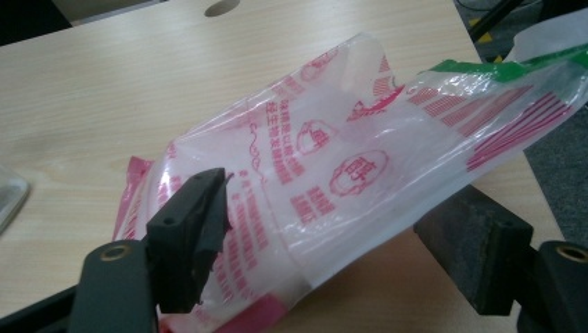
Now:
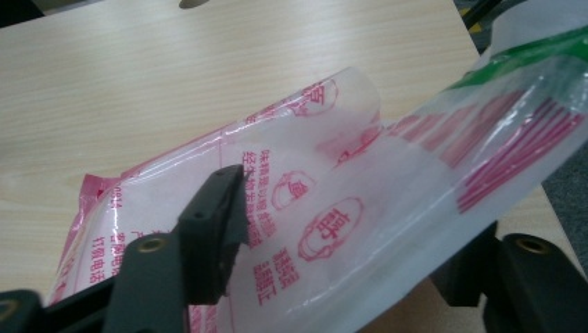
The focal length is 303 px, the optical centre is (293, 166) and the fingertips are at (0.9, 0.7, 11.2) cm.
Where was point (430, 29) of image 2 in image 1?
[435, 33]
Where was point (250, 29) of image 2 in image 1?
[271, 34]
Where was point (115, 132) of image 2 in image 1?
[151, 123]
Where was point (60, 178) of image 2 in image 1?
[103, 162]
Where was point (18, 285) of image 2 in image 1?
[74, 248]
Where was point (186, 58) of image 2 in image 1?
[213, 60]
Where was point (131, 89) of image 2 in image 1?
[163, 87]
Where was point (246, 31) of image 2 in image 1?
[267, 35]
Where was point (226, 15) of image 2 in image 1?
[249, 22]
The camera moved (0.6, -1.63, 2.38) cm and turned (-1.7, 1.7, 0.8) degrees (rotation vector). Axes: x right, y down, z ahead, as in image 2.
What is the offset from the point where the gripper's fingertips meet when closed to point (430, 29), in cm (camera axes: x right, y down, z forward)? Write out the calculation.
In image 1: (435, 33)
Lens distortion: small
With the camera's turn undone = (435, 33) rotated by (1.7, -1.7, -0.8) degrees = (424, 22)
Parallax in y = 22 − 29 = -7 px, too small to triangulate
Estimated depth ≈ 21.0 cm
Right of the camera = (x − centre x) × depth / focal length = (430 − 293) × 21.0 / 303 = 9.5 cm
Down from the camera = (y − centre y) × depth / focal length = (29 − 166) × 21.0 / 303 = -9.5 cm
Offset = (right, down, depth) − fingertips = (9.5, -9.5, 21.0) − (0.9, 0.7, 11.2) = (8.6, -10.2, 9.8) cm
If I closed now, would that point be between the fingertips? no
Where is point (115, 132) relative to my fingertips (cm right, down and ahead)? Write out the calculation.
In image 1: (151, 123)
Lens distortion: small
With the camera's turn undone = (151, 123) rotated by (1.7, -1.7, -0.8) degrees = (139, 115)
Parallax in x = 139 − 115 = 24 px
Pixels from centre = 139 − 293 = -154 px
Depth = (focal length × move right − pixels from centre × move ahead) / parallax = (303 × 0.6 − (-154) × 2.38) / 24 = (181.8 − (-366.52)) / 24 = 548.32 / 24 = 22.8 cm
Right of the camera = (x − centre x) × depth / focal length = (115 − 293) × 22.8 / 303 = -13.4 cm
Down from the camera = (y − centre y) × depth / focal length = (132 − 166) × 22.8 / 303 = -2.6 cm
Offset = (right, down, depth) − fingertips = (-13.4, -2.6, 22.8) − (0.9, 0.7, 11.2) = (-14.3, -3.3, 11.6) cm
If I closed now, would that point be between the fingertips? no
